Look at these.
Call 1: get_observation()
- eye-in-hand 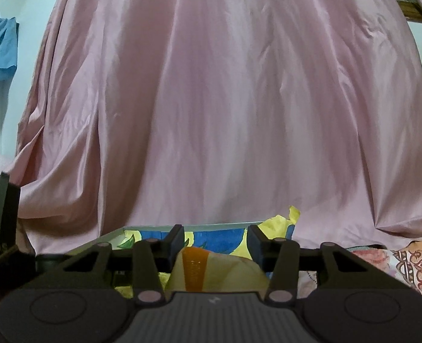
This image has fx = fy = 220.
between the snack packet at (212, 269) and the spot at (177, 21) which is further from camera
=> That's the spot at (177, 21).
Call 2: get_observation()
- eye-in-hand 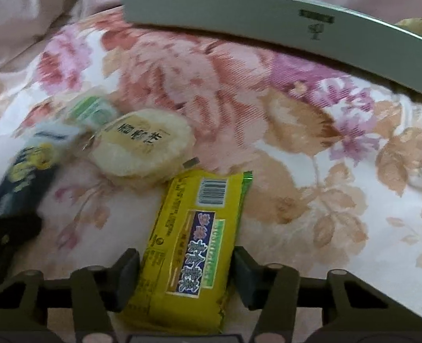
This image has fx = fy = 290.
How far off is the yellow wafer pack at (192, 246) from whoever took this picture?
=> Somewhere near 5.4 in.
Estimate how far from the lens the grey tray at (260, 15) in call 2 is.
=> The camera is 7.5 in from the grey tray at (260, 15) in call 2.
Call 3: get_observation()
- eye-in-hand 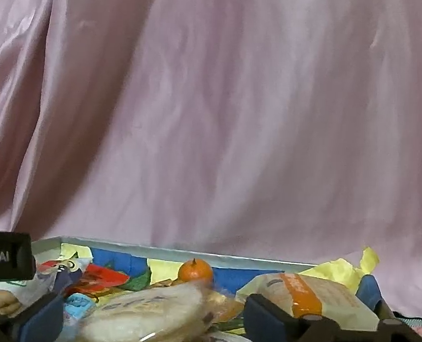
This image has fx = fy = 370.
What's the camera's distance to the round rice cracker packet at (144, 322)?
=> Around 6.6 in.
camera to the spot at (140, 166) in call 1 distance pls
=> Looks like 21.0 in.
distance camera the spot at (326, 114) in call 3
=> Estimated at 16.1 in.
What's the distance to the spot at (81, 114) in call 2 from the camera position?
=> The camera is 9.1 in from the spot at (81, 114) in call 2.
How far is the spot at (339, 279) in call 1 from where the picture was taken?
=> About 2.2 in from the camera.
